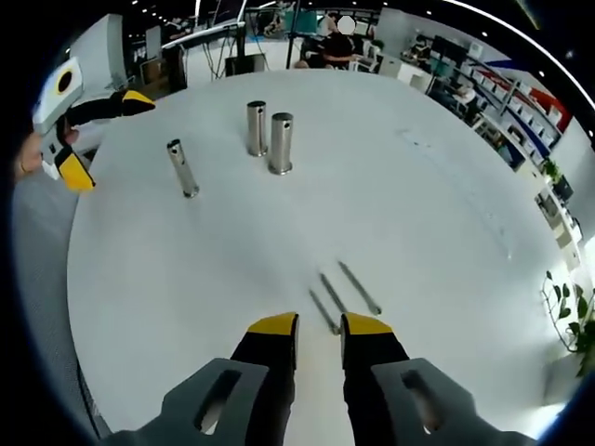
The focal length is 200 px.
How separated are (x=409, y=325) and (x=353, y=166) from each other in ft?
0.599

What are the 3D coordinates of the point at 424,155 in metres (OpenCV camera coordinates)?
(0.195, -0.121, 0.279)

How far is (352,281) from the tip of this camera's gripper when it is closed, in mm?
43

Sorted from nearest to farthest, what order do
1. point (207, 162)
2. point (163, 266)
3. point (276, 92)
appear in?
point (163, 266)
point (207, 162)
point (276, 92)

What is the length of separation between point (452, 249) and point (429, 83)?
391.6cm

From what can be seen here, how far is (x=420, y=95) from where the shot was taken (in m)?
0.601

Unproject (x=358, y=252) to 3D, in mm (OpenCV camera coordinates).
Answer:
(42, 22, 165)

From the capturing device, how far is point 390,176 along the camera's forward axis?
229mm

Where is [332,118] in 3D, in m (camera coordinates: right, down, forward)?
(0.038, -0.180, 0.292)

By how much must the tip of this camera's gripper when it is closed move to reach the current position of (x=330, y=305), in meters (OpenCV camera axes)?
(0.011, -0.003, 0.012)

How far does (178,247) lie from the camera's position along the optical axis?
143 millimetres

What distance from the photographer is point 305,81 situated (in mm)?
409

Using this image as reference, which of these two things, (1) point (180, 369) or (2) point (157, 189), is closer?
(1) point (180, 369)

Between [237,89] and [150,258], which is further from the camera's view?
[237,89]

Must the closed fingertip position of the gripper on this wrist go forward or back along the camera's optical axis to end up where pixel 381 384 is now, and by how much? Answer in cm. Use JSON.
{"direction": "back", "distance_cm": 8.0}

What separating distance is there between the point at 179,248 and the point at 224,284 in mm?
55

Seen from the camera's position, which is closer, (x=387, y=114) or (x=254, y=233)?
(x=254, y=233)

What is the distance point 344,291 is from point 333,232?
53mm

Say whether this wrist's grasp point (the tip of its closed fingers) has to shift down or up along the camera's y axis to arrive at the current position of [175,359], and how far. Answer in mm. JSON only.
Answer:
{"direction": "down", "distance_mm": 37}

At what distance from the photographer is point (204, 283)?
0.132m

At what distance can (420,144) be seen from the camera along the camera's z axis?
0.983 ft

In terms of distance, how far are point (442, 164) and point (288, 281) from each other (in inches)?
12.68

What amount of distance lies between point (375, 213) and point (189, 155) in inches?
9.20

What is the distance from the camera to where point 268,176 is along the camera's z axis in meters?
0.199

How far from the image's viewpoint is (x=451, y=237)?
191mm

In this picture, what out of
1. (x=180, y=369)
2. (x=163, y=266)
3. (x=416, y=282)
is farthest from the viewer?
(x=416, y=282)

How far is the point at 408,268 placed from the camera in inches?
6.39
